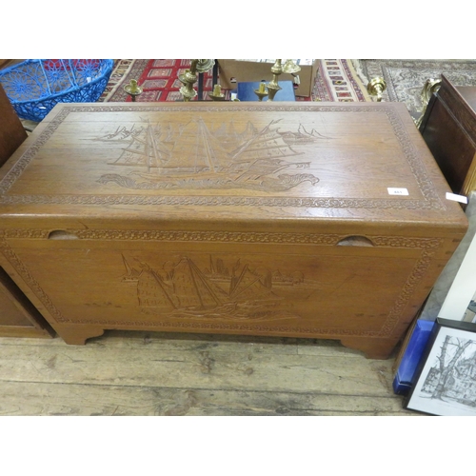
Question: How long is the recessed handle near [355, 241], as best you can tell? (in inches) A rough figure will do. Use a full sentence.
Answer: The overall length of the recessed handle near [355, 241] works out to 3 inches.

